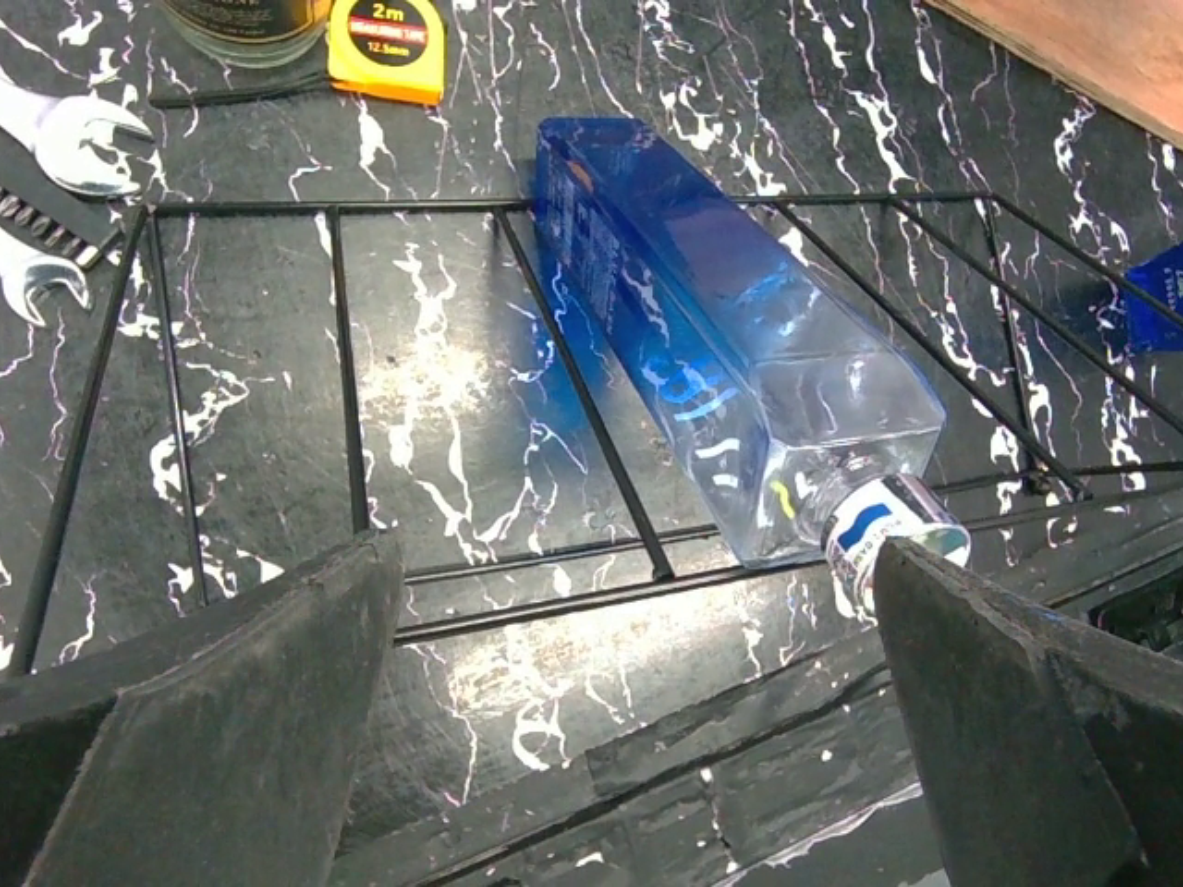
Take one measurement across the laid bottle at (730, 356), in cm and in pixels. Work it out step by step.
Physical span ≈ 7.6 cm
Edges: (649, 410), (827, 293)
Span in pixels = √((827 − 649)² + (410 − 293)²) = 213 px
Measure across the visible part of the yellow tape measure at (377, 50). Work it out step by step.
Physical span ≈ 5.6 cm
Edges: (330, 48), (445, 53)
Span in pixels = √((445 − 330)² + (53 − 48)²) = 115 px
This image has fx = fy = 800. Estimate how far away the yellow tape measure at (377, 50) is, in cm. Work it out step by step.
Distance = focal length × physical span ÷ span in pixels = 800 × 5.6 ÷ 115 = 39.0 cm
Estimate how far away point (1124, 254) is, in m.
0.59
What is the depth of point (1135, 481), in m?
0.57
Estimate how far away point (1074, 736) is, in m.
0.08
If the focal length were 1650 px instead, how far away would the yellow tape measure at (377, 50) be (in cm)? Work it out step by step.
Distance = focal length × physical span ÷ span in pixels = 1650 × 5.6 ÷ 115 = 80.3 cm
